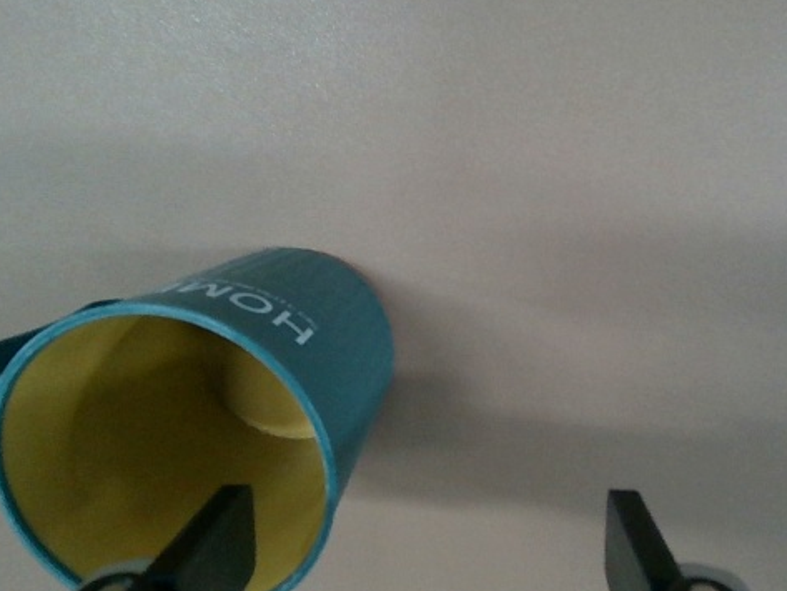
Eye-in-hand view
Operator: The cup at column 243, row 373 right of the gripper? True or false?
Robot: false
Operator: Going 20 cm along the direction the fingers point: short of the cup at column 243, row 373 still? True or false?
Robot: false
